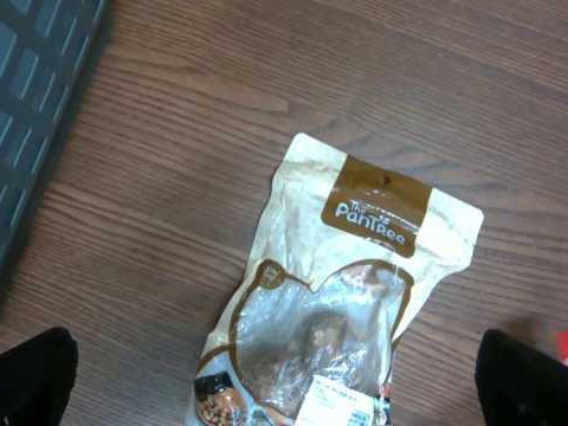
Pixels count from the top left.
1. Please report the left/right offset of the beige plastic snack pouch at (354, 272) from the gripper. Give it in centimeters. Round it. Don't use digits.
Right by six centimetres.
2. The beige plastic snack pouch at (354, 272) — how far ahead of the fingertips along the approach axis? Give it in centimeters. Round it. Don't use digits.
Sixteen centimetres.
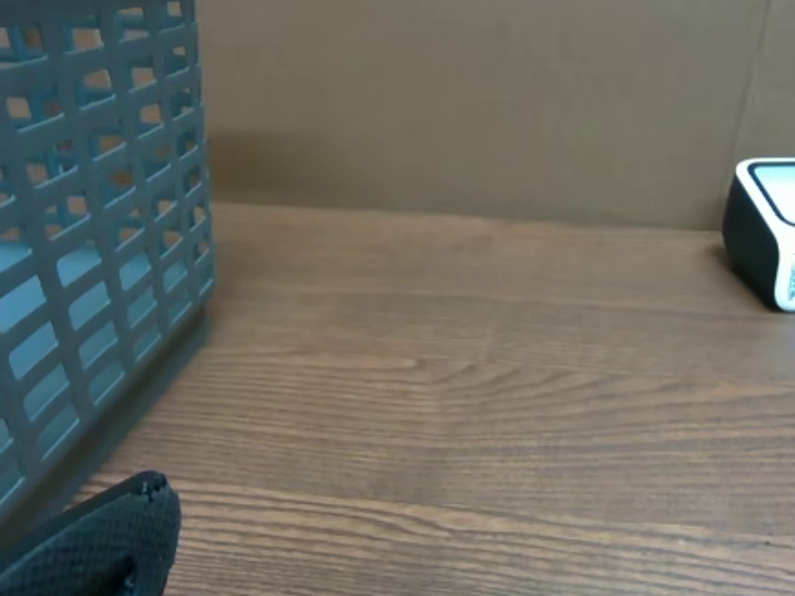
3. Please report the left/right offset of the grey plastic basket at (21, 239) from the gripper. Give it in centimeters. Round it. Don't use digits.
Left by nineteen centimetres.
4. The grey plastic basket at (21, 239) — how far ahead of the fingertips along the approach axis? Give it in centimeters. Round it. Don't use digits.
Fifteen centimetres.
